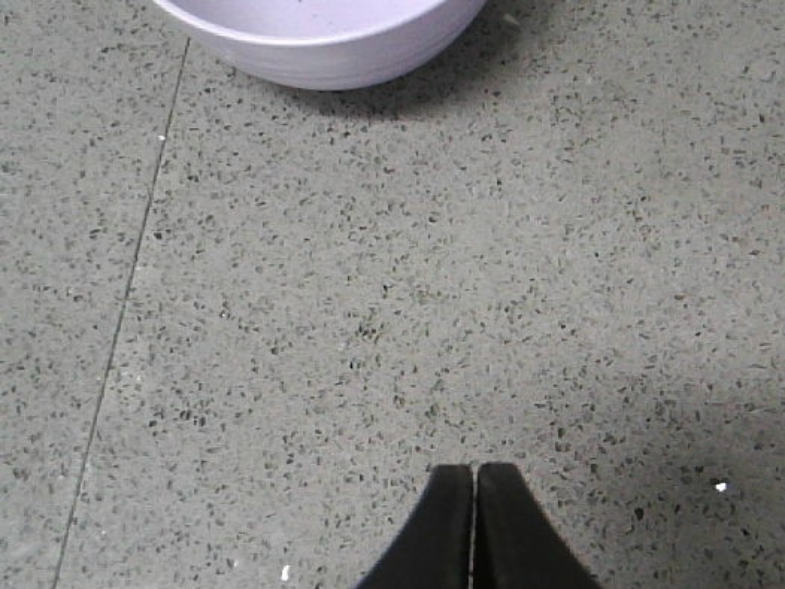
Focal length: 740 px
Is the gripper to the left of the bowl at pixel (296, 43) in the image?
Nope.
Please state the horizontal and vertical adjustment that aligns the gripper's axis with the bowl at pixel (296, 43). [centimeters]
left: 5, up: 7
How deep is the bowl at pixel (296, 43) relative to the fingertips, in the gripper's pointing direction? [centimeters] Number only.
13
